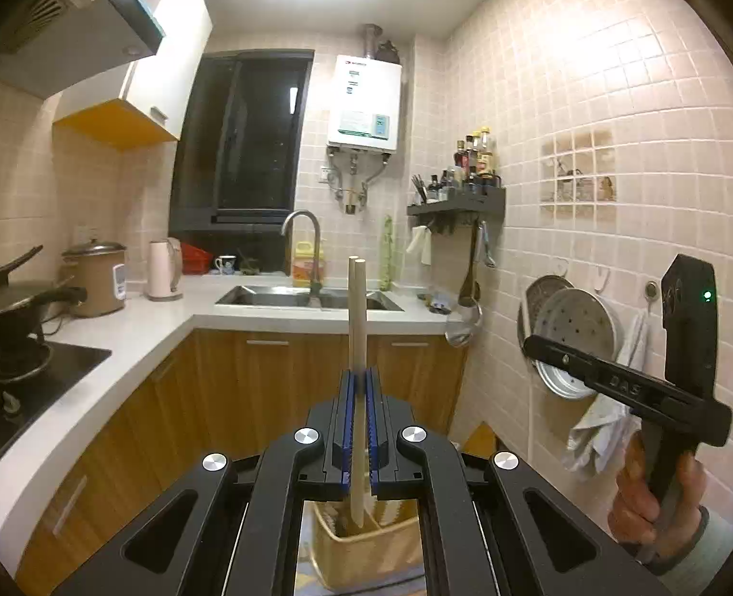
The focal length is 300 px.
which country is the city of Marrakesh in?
Marrakesh is in Morocco.
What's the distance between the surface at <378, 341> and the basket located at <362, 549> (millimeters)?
Somewhere around 832 mm.
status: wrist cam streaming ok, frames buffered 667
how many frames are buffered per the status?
667 frames
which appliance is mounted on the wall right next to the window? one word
Heater
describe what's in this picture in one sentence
A gripper holds a pair of light sticks above a yellowish container in a tiled kitchen, while a hand on the right holds a black device marked DAS.
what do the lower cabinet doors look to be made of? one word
Wood
